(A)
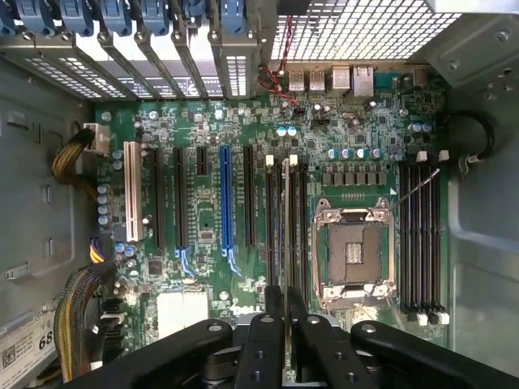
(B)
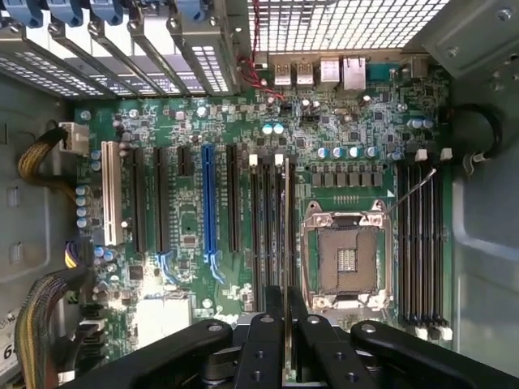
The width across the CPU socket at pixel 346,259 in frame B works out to 7.7 cm.
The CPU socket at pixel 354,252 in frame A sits 29.3 cm from the camera.
